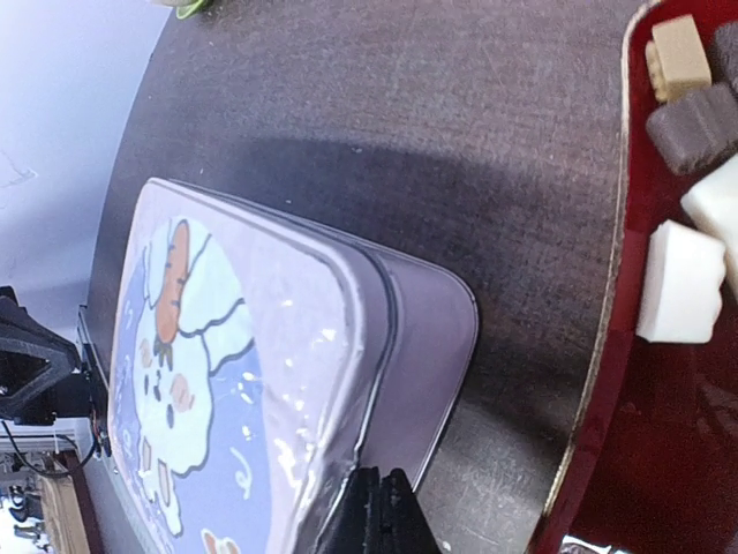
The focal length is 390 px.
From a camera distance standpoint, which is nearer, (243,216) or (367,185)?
(243,216)

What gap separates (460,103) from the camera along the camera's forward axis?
0.137m

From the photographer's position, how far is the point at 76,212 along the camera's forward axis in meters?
0.502

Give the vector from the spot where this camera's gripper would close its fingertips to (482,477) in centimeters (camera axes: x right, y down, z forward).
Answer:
(3.5, 1.3, 2.4)

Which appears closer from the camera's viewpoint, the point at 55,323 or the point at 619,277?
the point at 619,277

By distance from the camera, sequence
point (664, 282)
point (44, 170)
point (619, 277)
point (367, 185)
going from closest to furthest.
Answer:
1. point (664, 282)
2. point (619, 277)
3. point (367, 185)
4. point (44, 170)

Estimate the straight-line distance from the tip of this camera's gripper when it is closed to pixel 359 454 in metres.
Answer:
0.013

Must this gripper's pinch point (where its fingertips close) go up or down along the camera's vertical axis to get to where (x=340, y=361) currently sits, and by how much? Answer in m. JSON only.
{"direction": "up", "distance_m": 0.036}

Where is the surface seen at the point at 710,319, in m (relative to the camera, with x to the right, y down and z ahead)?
(0.074, 0.010, 0.064)

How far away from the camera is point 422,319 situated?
97 mm

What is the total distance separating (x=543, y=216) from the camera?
114mm

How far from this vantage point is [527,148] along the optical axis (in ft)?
0.391

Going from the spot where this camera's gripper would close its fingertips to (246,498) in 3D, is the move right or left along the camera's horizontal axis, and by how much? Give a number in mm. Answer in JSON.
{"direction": "left", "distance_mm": 39}

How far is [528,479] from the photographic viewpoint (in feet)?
0.347

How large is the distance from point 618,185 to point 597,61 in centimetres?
4.5

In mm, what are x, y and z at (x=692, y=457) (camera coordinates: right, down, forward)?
(87, 50, 74)

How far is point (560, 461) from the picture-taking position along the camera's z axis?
0.101 metres

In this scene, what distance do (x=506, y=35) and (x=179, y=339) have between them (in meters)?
0.168

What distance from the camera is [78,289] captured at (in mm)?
539

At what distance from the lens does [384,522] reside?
0.224 ft

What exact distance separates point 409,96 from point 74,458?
862 millimetres

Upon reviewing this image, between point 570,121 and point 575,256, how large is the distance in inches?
1.75

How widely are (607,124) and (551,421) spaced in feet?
0.308

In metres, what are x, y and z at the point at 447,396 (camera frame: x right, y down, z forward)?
(0.024, 0.039, 0.120)

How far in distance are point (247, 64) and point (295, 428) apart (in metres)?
0.264

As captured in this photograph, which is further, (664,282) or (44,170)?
(44,170)

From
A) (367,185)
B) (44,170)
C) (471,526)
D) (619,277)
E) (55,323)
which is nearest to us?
(619,277)
